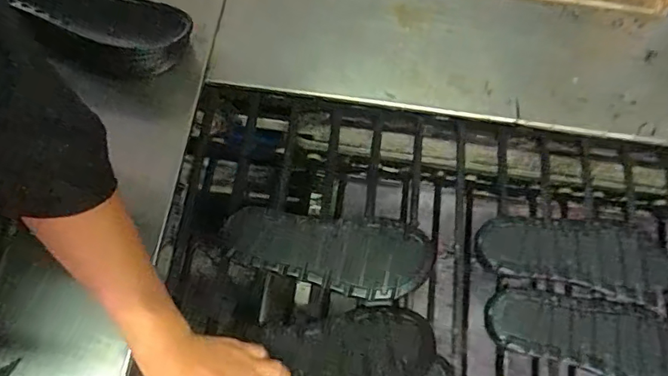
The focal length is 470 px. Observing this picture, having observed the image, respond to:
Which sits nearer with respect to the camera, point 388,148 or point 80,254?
point 80,254

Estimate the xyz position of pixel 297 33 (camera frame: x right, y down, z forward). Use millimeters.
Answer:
(-58, -244, 742)

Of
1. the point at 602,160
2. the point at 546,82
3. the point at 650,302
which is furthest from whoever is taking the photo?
the point at 602,160

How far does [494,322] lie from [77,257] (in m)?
0.50

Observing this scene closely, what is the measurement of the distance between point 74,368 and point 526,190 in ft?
2.76

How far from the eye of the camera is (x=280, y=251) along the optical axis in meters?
0.64

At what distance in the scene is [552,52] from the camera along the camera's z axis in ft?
2.44

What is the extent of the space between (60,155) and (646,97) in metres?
0.78

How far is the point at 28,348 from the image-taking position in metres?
0.55

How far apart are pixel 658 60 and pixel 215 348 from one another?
77.5cm

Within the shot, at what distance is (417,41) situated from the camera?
0.74 metres

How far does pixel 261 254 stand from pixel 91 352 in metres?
0.23

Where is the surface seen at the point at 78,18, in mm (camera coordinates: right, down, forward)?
(-318, -211, 581)

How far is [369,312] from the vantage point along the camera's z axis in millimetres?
624

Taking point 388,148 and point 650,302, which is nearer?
point 650,302

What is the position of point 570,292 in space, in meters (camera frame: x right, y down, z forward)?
(0.315, 0.138, 0.636)

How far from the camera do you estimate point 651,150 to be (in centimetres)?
75.5

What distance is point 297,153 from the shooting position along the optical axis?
965 mm

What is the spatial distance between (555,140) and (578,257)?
0.20 meters

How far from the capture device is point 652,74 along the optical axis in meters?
0.74

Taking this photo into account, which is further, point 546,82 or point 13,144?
point 546,82

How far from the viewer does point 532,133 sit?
742 mm

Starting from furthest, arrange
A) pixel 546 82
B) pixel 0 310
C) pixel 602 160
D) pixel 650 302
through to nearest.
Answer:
1. pixel 602 160
2. pixel 546 82
3. pixel 650 302
4. pixel 0 310
